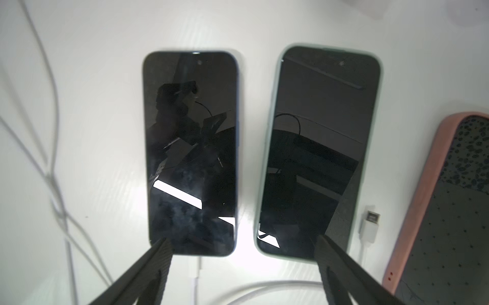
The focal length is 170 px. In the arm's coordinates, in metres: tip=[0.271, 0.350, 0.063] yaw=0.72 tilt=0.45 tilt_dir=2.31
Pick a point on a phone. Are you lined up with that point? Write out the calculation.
Phone: at (191, 80)
Going straight down, the gripper lands at: (243, 213)
Offset right in the image: about -0.040 m
Offset up in the image: about 0.099 m
Image right, in the arm's axes = (cos(yaw), sin(yaw)) = (cos(0.72), sin(0.72)) = (0.752, 0.659)
Image up, in the arm's axes = (-sin(yaw), cos(yaw)) = (-0.659, 0.752)
Move = offset right * image right + offset up * image up = -0.040 * (0.752, 0.659) + 0.099 * (-0.659, 0.752) = (-0.095, 0.048) m
Goal = tip + move = (0.271, 0.350) + (-0.095, 0.048) = (0.176, 0.398) m
Length of the move = sqrt((-0.095)^2 + 0.048^2) = 0.106 m
Lined up (within 0.02 m)? 0.106 >= 0.02, so no
